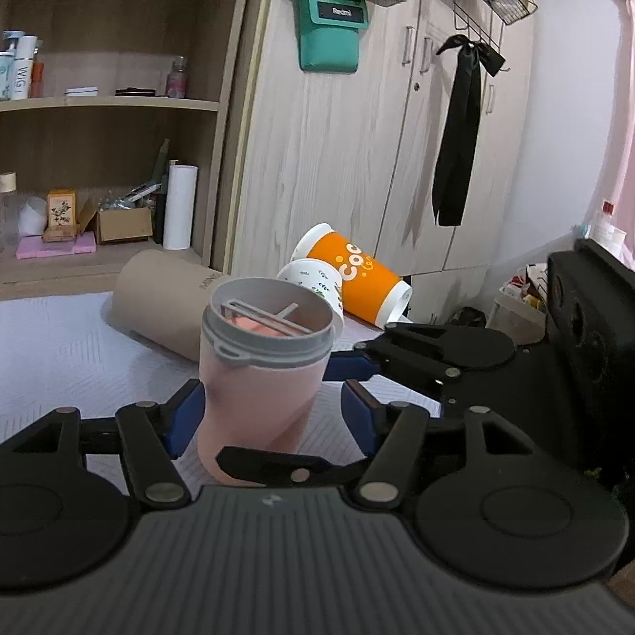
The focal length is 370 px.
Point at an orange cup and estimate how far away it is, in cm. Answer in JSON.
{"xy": [377, 296], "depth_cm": 39.0}
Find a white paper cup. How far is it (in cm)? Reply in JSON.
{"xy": [312, 274], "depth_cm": 36.4}
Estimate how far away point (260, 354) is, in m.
0.145
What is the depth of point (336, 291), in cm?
36.0
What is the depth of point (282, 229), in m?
0.723
